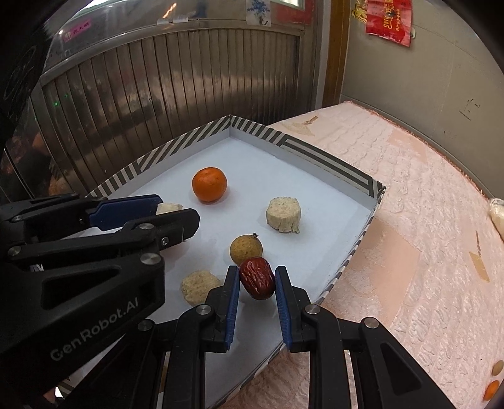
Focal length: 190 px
Q1. Moving your eyes downward from the top of the picture, which do you hit first: the orange near <209, 182> or the brown fruit near <256, 274>?
A1. the orange

Q2. For an observer way out past the orange near <209, 182> and the brown fruit near <256, 274>, facing the camera, which would be the background object, the brown fruit near <256, 274> or the orange near <209, 182>?
A2. the brown fruit

Q3. Moving the brown fruit near <256, 274> and the orange near <209, 182> only sideways so that one eclipses the other as seen from the camera, which gets eclipsed, the orange near <209, 182> or the brown fruit near <256, 274>?
A3. the orange

